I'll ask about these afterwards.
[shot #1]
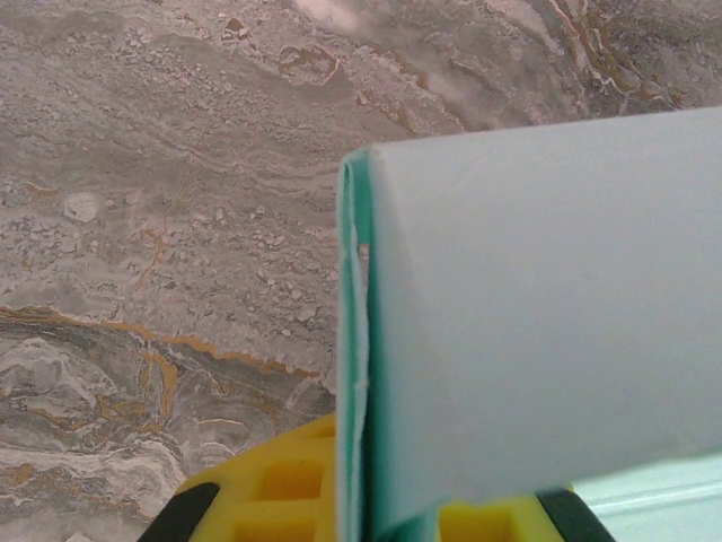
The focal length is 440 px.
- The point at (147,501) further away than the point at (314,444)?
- yes
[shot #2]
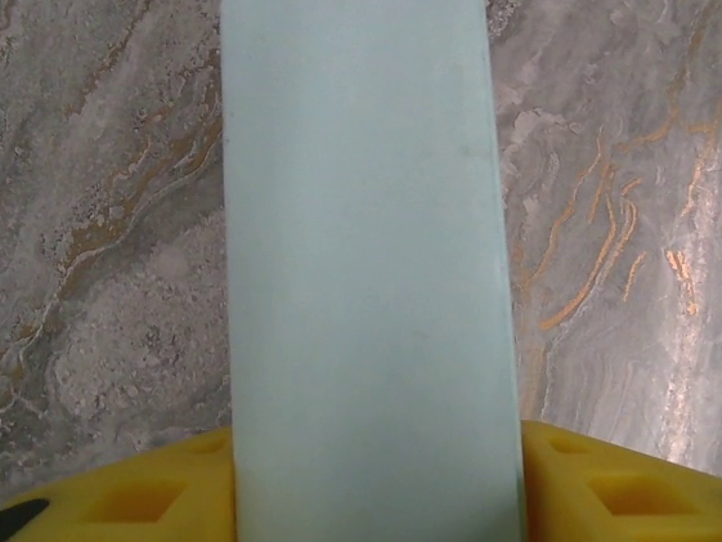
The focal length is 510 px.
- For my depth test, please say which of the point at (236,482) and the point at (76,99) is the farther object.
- the point at (76,99)
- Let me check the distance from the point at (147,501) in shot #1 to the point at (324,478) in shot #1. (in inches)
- about 4.0 in
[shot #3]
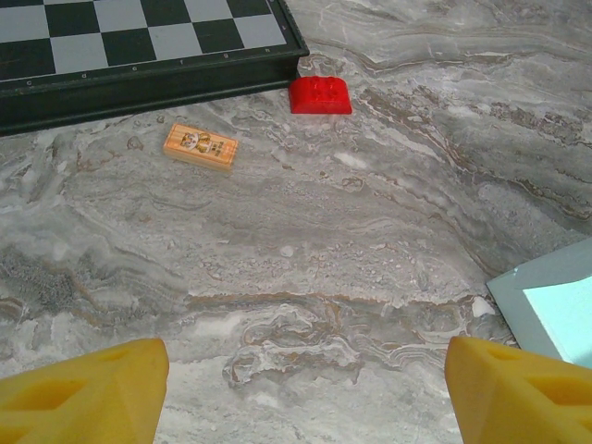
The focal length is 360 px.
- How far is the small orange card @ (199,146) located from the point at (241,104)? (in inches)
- about 2.9 in
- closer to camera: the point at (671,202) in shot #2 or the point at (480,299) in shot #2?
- the point at (480,299) in shot #2
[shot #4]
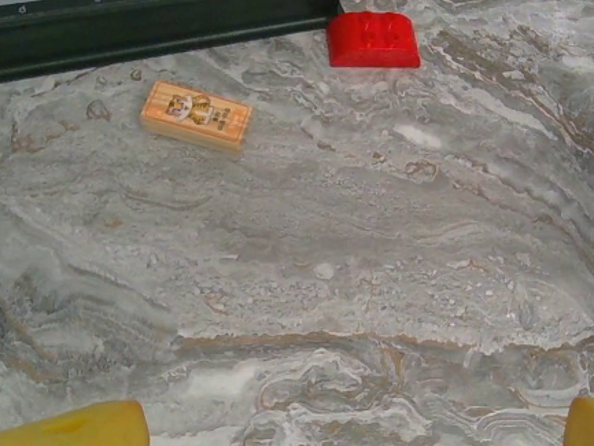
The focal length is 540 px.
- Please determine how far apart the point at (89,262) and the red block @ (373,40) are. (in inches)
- about 8.8 in
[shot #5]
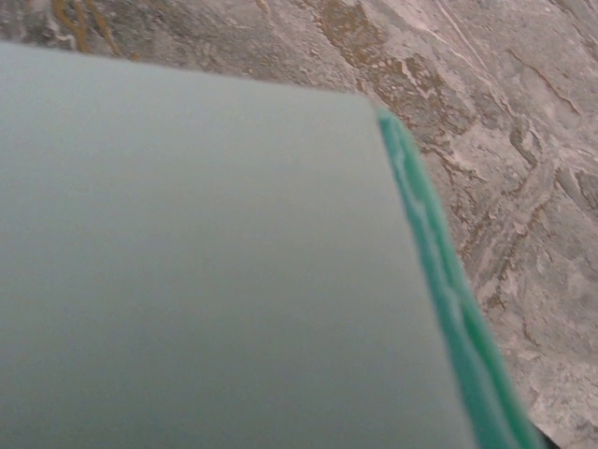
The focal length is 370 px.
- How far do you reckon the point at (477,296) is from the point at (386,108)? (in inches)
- about 4.2 in
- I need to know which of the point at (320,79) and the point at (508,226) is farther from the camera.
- the point at (508,226)
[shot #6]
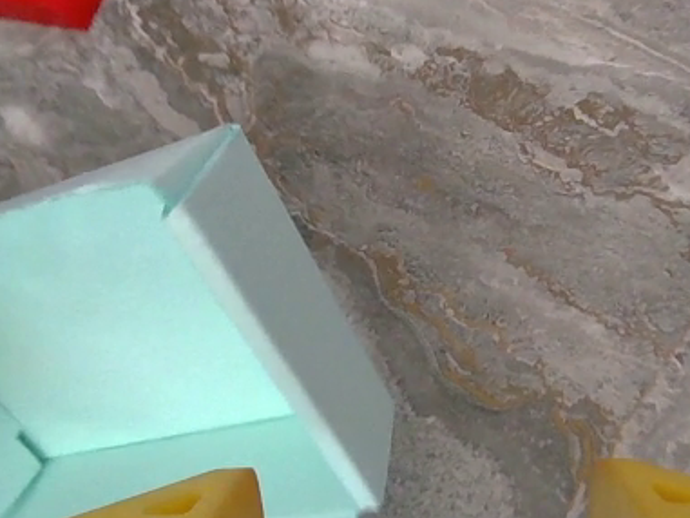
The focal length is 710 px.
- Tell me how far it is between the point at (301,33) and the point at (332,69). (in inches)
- about 1.1 in
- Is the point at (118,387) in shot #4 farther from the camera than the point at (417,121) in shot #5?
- yes
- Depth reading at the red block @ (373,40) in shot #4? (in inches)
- about 14.1 in
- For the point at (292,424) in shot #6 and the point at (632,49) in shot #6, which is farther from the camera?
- the point at (632,49) in shot #6
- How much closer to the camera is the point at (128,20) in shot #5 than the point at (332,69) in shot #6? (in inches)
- 7.3 in
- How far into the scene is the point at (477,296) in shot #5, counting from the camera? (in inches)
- about 7.4 in
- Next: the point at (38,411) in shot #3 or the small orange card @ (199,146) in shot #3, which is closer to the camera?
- the point at (38,411) in shot #3
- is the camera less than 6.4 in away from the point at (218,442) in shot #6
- no
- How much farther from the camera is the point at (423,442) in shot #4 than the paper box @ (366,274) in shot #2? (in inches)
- 8.1 in
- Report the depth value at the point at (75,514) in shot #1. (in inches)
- about 5.3 in
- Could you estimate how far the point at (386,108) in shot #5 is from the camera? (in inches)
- about 7.0 in
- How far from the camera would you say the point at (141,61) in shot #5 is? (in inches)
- about 5.5 in
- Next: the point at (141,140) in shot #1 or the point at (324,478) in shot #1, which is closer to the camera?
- the point at (324,478) in shot #1
